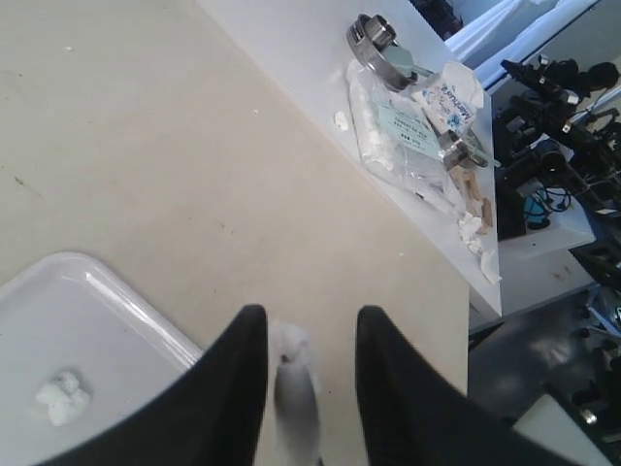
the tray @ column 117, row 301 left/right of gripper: Left.
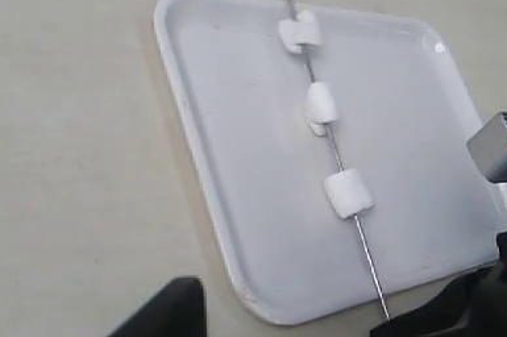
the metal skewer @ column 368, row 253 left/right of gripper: Right.
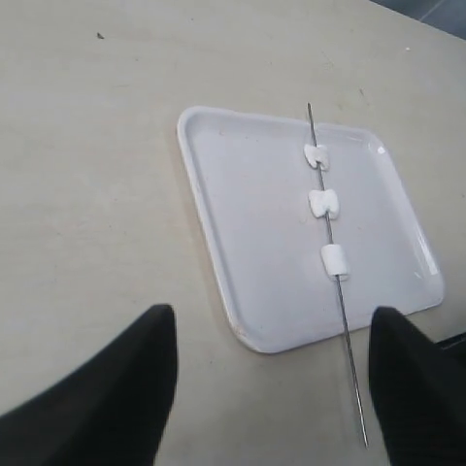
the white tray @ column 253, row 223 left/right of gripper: Left.
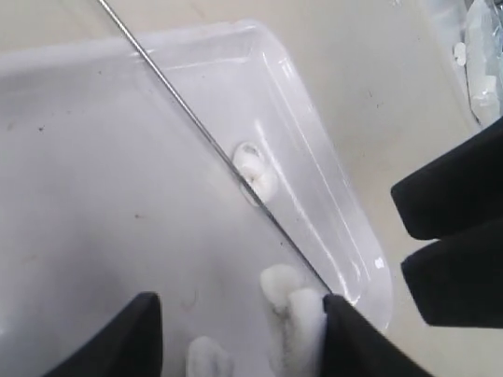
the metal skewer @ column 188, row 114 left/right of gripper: Left.
